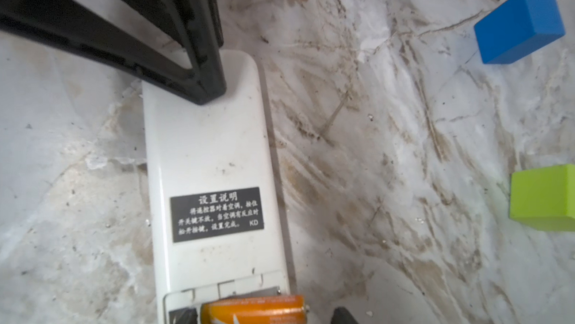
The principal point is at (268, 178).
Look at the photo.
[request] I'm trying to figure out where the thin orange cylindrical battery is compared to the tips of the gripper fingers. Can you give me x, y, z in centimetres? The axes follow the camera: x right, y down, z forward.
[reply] (0.5, -0.5, -0.1)
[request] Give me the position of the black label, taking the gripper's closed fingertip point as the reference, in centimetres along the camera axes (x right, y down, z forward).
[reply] (-2.2, -3.8, 0.7)
